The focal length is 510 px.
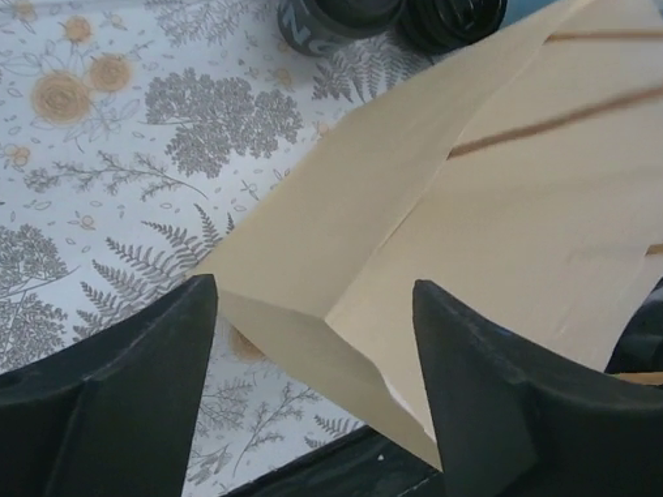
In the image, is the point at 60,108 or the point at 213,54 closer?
the point at 60,108

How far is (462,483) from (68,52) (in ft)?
1.316

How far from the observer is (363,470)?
0.475m

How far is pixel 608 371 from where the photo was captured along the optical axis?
0.590 metres

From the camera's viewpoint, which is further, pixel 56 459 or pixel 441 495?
pixel 441 495

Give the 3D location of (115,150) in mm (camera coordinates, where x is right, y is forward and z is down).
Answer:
(-167, 386, -75)

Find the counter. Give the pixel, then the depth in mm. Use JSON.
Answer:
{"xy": [39, 171], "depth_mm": 365}

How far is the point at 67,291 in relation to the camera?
373mm

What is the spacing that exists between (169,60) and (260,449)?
12.96 inches

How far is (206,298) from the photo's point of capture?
0.454ft

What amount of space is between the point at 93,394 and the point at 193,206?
0.354m

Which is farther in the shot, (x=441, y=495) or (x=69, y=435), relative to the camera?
(x=441, y=495)

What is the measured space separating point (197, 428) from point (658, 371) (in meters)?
0.454

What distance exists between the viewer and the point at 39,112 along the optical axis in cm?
36.5

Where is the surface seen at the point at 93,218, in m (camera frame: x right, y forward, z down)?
(-0.180, 0.380, -0.023)

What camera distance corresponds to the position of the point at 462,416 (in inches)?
4.01

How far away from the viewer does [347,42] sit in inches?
15.35

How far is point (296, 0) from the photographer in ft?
1.220
